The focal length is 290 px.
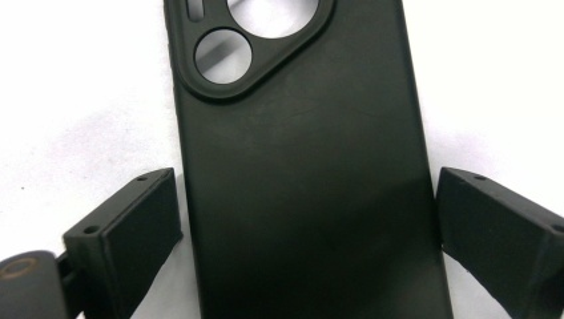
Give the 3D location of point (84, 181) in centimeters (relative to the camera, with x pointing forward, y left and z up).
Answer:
(9.5, 6.5, -0.7)

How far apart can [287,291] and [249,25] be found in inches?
3.51

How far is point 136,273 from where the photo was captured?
6.4cm

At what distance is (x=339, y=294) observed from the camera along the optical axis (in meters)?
0.089

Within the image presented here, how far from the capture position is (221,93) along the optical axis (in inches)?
3.51

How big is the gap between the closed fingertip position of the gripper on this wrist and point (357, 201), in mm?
28

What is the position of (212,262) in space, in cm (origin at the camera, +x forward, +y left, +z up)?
(9.0, 2.2, -3.2)

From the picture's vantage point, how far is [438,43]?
0.101m

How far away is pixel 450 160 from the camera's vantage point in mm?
98

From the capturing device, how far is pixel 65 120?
9.6 cm

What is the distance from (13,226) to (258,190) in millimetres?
81

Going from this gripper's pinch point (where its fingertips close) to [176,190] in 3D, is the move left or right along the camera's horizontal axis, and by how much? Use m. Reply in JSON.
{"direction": "left", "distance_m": 0.042}

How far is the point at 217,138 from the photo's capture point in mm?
91

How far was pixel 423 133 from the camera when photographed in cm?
9.3

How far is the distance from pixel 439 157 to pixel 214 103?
0.077m

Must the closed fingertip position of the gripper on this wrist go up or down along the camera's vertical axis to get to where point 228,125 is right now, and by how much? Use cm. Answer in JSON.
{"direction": "up", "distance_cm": 1.8}

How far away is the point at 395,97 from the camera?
9.2cm

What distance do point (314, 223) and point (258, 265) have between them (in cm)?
2.2

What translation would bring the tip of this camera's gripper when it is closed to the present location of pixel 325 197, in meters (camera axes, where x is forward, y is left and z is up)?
(-0.023, -0.004, -0.004)

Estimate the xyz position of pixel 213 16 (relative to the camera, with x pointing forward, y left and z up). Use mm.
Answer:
(91, 22, 45)

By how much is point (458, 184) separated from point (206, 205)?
7.2cm

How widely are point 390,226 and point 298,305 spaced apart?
38mm
